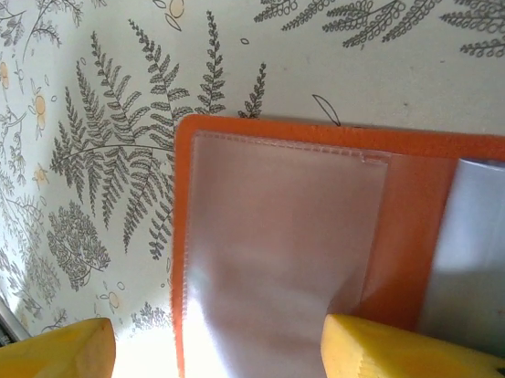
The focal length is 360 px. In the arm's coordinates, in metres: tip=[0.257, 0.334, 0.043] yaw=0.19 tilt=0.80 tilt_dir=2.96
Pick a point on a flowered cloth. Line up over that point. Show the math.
Flowered cloth: pixel (103, 116)
Spot straight below the gripper: (274, 301)
Offset right in the picture ≈ -0.097 m
Offset up in the picture ≈ 0.061 m
Picture right, in the arm's axes = (cos(yaw), sin(yaw)) = (cos(0.19), sin(0.19)) = (0.982, 0.189)
Picture up, in the arm's axes = (-sin(yaw), cos(yaw)) = (-0.189, 0.982)
Move = offset right × picture right + offset up × picture up = -0.097 × (0.982, 0.189) + 0.061 × (-0.189, 0.982) = (-0.107, 0.042) m
Goal = tip + move = (0.257, 0.334) + (-0.107, 0.042) = (0.150, 0.376) m
Length of the move = √((-0.107)² + 0.042²) = 0.115 m
Lined up to begin with (within 0.02 m)? 0.115 ≥ 0.02, so no
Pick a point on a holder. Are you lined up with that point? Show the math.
Holder: pixel (286, 244)
Spot straight below the gripper: (274, 301)
Offset right in the picture ≈ 0.004 m
Offset up in the picture ≈ 0.020 m
Picture right, in the arm's axes = (cos(yaw), sin(yaw)) = (cos(0.19), sin(0.19)) = (0.982, 0.189)
Picture up, in the arm's axes = (-sin(yaw), cos(yaw)) = (-0.189, 0.982)
Move = offset right × picture right + offset up × picture up = 0.004 × (0.982, 0.189) + 0.020 × (-0.189, 0.982) = (0.000, 0.020) m
Goal = tip + move = (0.257, 0.334) + (0.000, 0.020) = (0.257, 0.354) m
Length of the move = √(0.000² + 0.020²) = 0.02000 m
Lined up (within 0.02 m)? 0.02000 ≥ 0.02, so no
